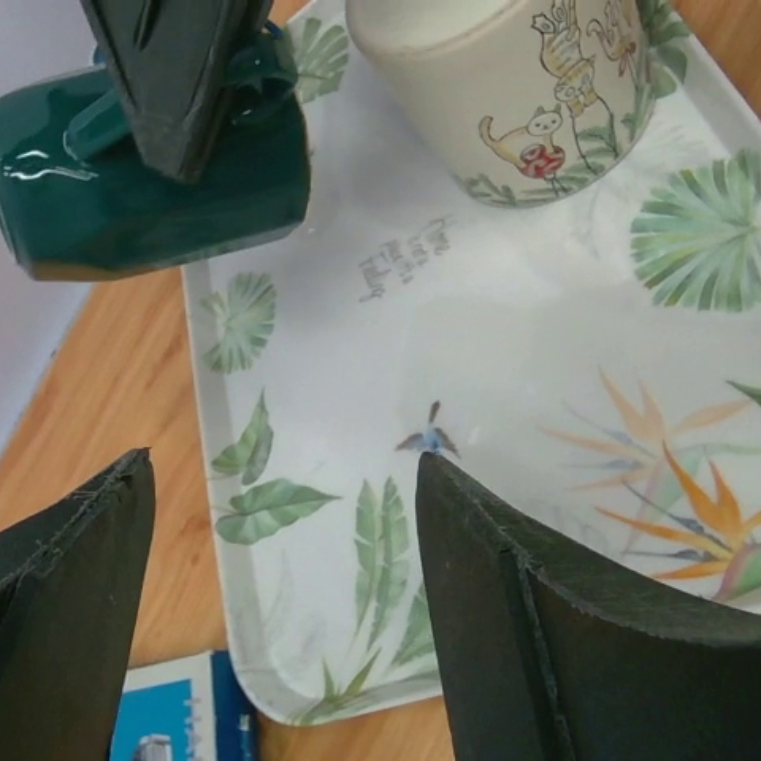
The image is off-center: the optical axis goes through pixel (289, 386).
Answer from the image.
Prompt: Taking the camera as the origin, where is the mug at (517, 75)? Express it as x, y, z in millimeters along x right, y down, z forward.
Response: (87, -119, 260)

